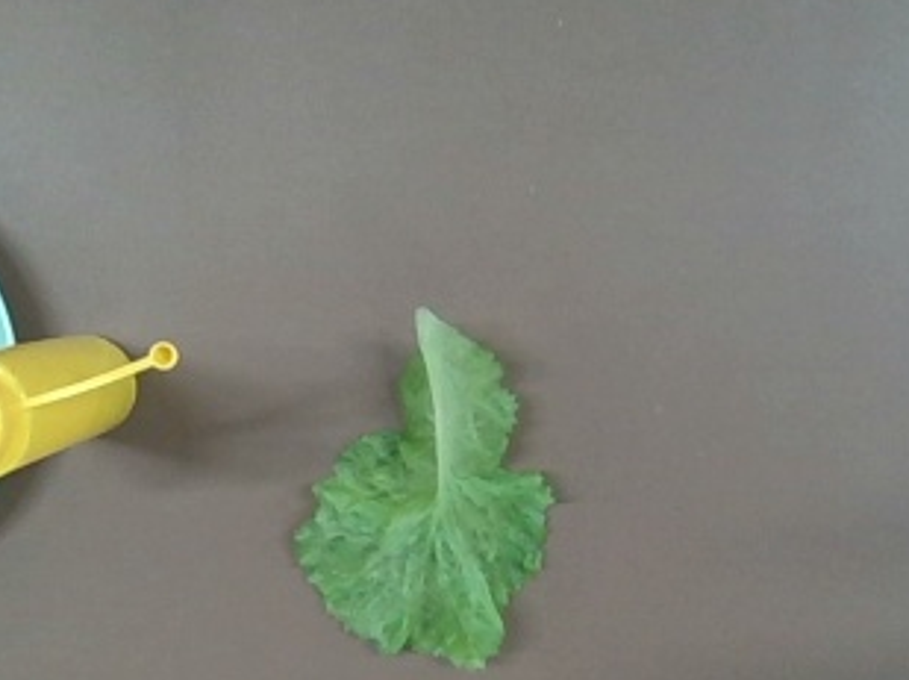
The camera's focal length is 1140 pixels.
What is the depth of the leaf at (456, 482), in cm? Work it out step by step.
Physical size: about 14.1 cm
Edge pixels: (366, 638), (510, 391)
Size in the image = sqrt((510 - 366)^2 + (638 - 391)^2) = 286 px
Depth = focal length * physical size / size in the image = 1140 * 14.1 / 286 = 56.2 cm
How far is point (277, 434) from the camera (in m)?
0.554
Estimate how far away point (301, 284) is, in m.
0.538
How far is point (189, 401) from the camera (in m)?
0.552
